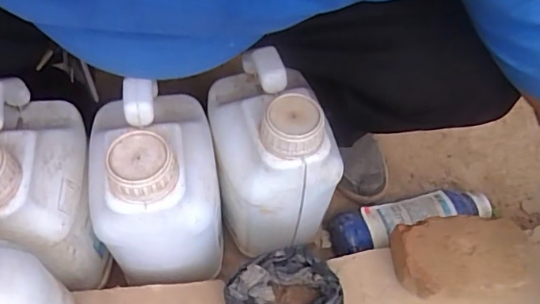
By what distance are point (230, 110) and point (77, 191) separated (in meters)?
0.194

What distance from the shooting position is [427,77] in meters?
0.430

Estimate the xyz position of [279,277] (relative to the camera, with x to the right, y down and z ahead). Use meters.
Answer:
(0.010, 0.136, 0.524)

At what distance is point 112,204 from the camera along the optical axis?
1.550 feet

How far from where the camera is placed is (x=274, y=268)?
52.7cm

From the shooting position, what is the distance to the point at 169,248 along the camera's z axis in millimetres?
522

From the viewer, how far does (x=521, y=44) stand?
33.4 centimetres

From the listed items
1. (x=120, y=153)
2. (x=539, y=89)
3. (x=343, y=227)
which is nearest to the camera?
(x=539, y=89)

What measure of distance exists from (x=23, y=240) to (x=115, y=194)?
0.110 metres

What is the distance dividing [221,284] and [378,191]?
30.9 cm

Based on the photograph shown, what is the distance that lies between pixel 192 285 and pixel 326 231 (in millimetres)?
251

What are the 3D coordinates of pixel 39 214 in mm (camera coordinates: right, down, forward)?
(-229, 63, 483)

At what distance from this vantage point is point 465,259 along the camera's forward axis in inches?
21.23

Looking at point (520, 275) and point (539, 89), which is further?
point (520, 275)

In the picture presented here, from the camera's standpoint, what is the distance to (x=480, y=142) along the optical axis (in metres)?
0.849

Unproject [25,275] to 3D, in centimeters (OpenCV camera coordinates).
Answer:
(-20.1, 10.1, 40.0)

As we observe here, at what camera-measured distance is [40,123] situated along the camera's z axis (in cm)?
57.3

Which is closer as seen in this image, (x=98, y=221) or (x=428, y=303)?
(x=98, y=221)

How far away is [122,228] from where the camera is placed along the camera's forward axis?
48.6cm

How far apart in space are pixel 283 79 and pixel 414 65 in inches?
6.18

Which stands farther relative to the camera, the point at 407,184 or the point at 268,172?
the point at 407,184

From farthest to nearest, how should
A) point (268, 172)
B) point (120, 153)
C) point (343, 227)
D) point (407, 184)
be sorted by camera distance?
point (407, 184)
point (343, 227)
point (268, 172)
point (120, 153)

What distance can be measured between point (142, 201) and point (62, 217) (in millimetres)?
106
